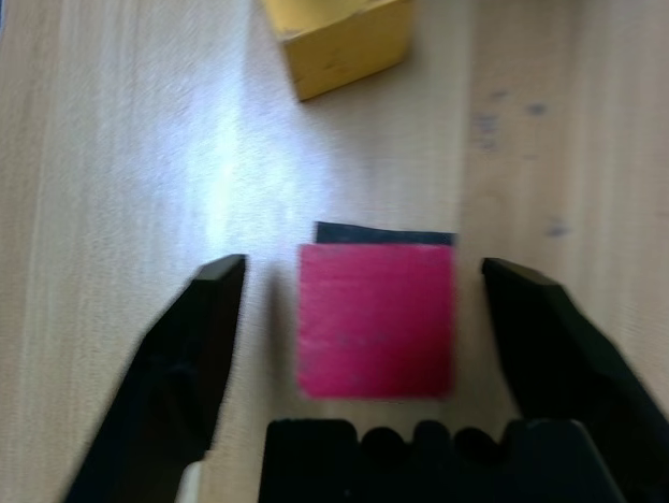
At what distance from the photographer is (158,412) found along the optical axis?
75mm

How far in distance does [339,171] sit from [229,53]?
0.212 ft

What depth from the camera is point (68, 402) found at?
0.499ft

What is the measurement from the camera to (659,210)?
0.515ft

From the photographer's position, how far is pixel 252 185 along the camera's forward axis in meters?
0.16

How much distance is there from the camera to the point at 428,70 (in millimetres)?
163

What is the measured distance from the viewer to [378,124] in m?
0.16

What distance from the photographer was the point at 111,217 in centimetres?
15.9

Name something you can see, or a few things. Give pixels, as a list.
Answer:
- red block [375, 318]

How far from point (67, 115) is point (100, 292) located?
0.234ft

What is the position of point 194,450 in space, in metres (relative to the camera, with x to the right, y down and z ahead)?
(-0.030, 0.042, 0.089)

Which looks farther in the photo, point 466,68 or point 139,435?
point 466,68

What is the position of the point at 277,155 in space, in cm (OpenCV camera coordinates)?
(-2.2, -3.7, 16.1)

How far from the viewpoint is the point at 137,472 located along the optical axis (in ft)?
0.22

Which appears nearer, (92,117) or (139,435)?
(139,435)

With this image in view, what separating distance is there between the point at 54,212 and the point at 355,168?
0.383ft

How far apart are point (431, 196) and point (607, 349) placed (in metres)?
0.09
